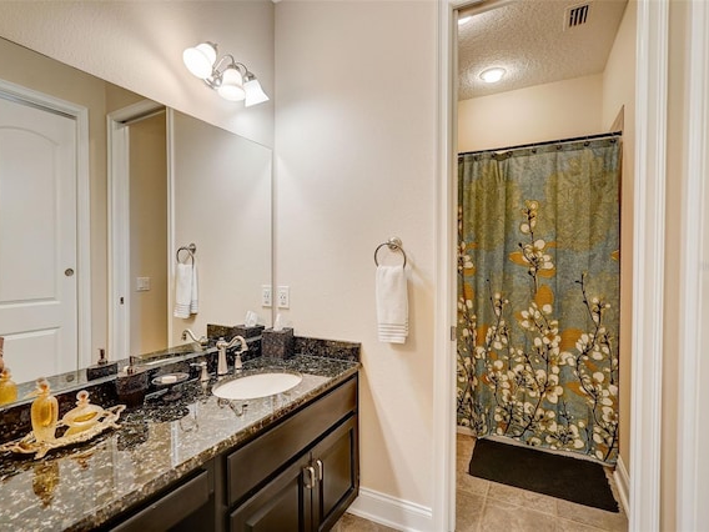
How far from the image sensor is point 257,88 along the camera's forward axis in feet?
5.57

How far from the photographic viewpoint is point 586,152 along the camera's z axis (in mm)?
2347

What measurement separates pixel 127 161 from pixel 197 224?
1.34 feet

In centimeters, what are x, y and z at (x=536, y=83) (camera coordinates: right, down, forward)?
(140, -141, 283)

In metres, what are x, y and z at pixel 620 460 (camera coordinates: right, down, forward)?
(1.52, 1.11, 2.12)

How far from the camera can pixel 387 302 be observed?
5.23 ft

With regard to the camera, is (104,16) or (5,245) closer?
(5,245)

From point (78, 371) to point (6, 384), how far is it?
22 centimetres

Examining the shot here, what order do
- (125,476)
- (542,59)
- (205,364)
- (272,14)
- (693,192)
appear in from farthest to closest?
(542,59) → (272,14) → (205,364) → (693,192) → (125,476)

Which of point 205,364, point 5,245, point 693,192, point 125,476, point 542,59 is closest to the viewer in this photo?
point 125,476

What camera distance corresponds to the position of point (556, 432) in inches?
96.5

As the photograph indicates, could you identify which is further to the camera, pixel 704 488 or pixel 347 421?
pixel 347 421

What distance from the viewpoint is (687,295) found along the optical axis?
1201 millimetres

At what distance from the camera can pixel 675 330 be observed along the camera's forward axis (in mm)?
1256

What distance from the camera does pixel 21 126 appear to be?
1.02 meters

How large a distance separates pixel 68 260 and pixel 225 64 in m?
1.11

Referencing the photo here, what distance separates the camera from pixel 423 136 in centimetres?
161

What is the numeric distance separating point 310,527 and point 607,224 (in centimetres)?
235

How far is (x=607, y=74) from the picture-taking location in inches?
100

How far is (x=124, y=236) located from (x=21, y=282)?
13.3 inches

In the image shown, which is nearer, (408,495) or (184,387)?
(184,387)

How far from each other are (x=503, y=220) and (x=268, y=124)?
5.62 ft

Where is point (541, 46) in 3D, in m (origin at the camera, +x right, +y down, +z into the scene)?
(1.20, -1.42, 2.38)
